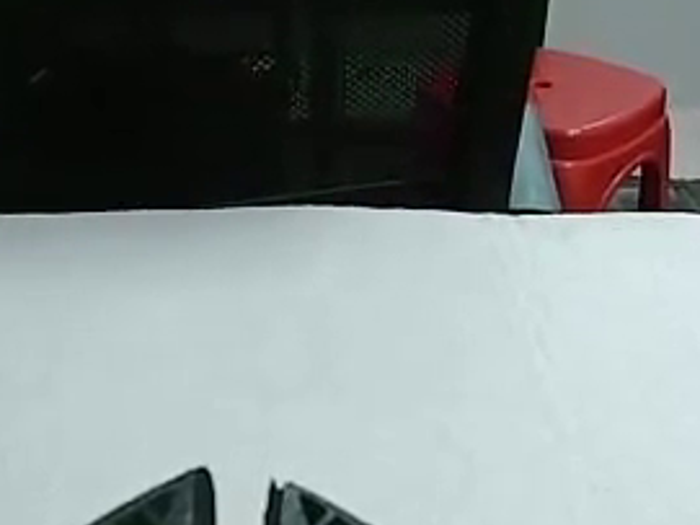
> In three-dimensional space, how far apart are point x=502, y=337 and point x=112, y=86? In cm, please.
30.6
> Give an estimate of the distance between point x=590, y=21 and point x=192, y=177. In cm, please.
176.1
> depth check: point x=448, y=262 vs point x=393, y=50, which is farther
point x=393, y=50
